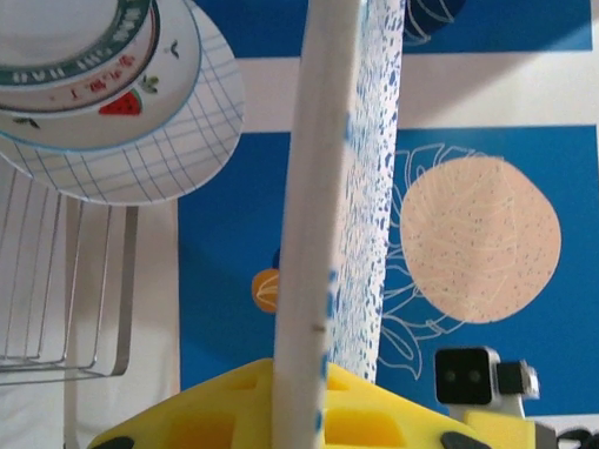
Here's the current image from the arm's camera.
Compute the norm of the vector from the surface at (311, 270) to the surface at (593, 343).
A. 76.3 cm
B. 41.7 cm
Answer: A.
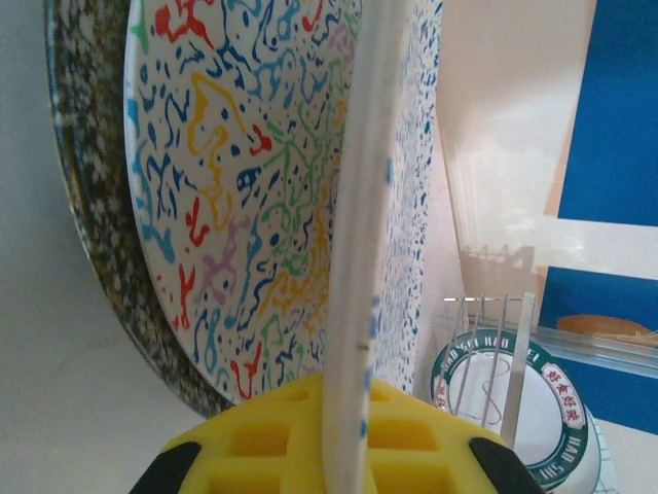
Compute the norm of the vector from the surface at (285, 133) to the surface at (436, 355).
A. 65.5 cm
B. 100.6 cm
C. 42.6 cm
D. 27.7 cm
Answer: C.
